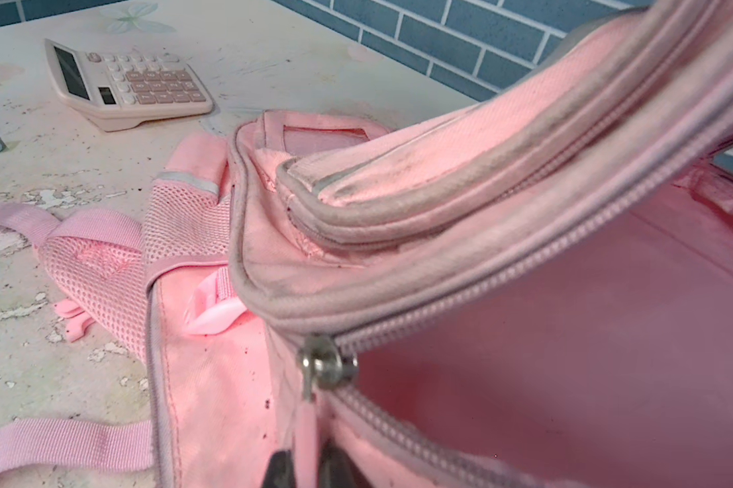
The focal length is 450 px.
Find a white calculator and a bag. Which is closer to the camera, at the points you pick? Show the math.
White calculator: pixel (124, 88), depth ≈ 44.3 cm
Bag: pixel (473, 250), depth ≈ 9.3 cm
Comparison: 9.3 < 44.3
Closer to the camera: bag
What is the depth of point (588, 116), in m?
0.101
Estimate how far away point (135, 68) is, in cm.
48.3
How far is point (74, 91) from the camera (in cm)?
40.6
